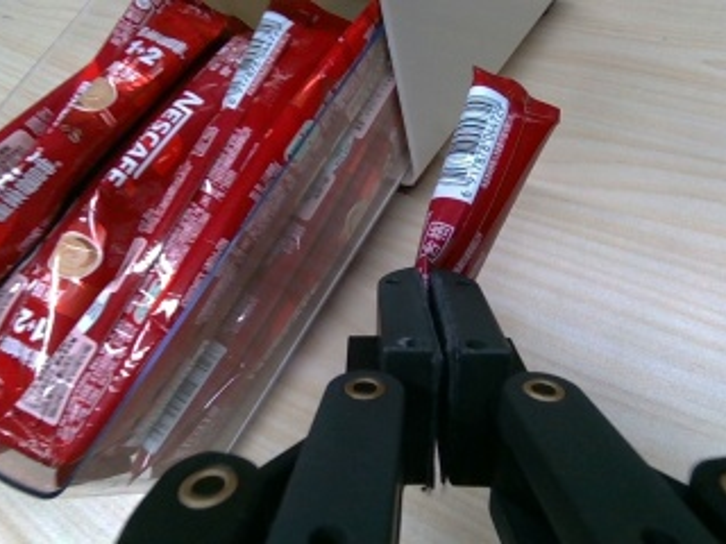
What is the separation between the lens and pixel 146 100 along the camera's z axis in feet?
0.532

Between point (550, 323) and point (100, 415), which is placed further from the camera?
point (550, 323)

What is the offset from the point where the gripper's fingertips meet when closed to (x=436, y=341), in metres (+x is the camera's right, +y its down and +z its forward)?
(0.001, 0.003, -0.030)

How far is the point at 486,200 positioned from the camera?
11.1cm

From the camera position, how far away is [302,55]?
0.142 m

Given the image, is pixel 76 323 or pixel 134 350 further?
pixel 76 323

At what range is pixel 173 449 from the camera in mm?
140

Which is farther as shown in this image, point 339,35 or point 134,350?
point 339,35

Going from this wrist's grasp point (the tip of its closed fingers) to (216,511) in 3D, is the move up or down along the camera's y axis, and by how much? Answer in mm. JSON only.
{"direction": "down", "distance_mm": 17}

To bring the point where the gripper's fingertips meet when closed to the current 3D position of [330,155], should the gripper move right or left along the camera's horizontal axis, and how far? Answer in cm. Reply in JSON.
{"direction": "left", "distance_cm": 2.1}

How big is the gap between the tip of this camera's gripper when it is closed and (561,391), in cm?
4.6

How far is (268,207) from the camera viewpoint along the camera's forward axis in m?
0.130

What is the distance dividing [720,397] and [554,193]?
9.0 centimetres

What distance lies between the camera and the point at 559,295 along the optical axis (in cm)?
17.2

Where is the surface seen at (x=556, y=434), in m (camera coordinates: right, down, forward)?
(0.024, 0.020, 0.060)

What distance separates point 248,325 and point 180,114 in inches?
2.79

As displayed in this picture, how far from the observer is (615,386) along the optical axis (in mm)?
153

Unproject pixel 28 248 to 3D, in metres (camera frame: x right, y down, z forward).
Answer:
(-0.105, -0.007, 0.156)

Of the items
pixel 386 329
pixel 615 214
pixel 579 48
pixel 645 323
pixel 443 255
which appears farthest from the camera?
pixel 579 48

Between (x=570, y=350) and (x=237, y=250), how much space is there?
0.112 metres

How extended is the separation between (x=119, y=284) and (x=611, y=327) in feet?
0.499

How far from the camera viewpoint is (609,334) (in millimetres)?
161

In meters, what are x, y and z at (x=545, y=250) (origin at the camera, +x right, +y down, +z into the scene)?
(0.068, -0.008, 0.181)

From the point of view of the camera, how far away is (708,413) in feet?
0.473

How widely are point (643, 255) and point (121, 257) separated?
0.174 metres

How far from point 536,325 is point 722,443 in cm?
6.2

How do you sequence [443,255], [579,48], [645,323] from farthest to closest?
[579,48] > [645,323] > [443,255]
